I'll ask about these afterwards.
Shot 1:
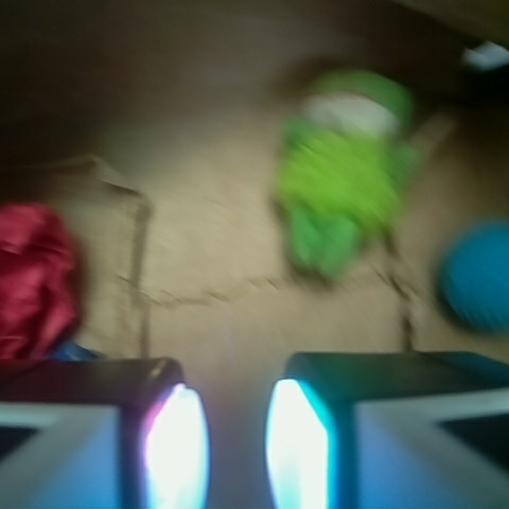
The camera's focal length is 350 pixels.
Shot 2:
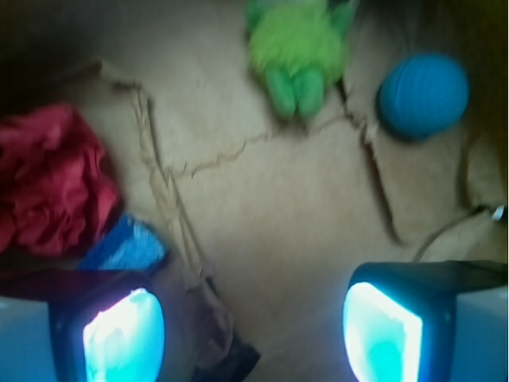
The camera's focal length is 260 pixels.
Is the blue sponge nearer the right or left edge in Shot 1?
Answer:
right
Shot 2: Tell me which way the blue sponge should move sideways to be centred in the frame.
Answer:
right
